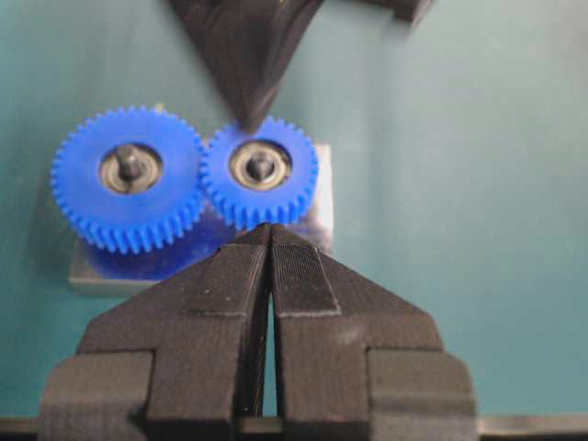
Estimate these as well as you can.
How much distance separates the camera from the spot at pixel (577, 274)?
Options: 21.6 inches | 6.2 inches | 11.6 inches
11.6 inches
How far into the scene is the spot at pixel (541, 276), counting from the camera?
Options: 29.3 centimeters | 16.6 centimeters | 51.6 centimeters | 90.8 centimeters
29.3 centimeters
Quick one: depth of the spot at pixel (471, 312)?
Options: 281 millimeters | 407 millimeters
281 millimeters
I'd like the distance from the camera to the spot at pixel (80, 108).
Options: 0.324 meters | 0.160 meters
0.324 meters
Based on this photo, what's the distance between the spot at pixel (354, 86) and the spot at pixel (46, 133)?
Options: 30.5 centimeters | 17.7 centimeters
17.7 centimeters
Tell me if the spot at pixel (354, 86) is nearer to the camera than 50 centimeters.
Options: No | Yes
Yes
